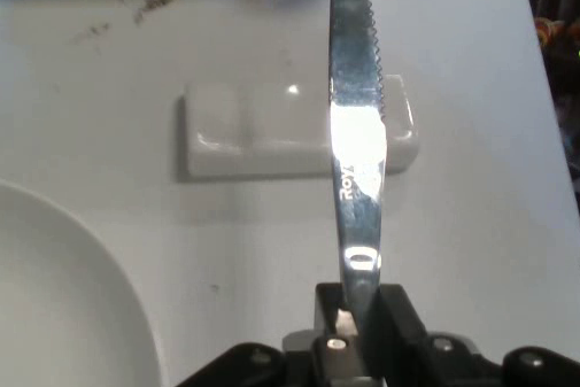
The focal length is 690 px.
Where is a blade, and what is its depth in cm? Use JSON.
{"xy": [355, 108], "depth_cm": 18.3}
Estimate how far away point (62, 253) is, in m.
0.27
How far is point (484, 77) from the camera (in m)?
0.34
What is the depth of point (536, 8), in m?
0.65
